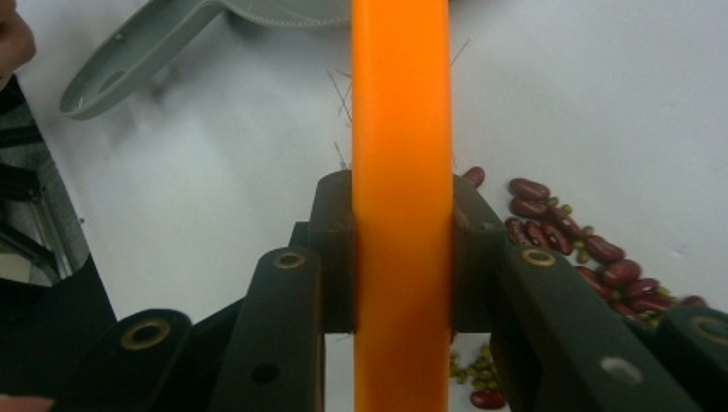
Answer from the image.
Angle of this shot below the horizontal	71 degrees
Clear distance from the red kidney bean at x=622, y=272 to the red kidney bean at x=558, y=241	0.013 meters
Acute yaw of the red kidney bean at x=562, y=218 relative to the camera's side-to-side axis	52 degrees
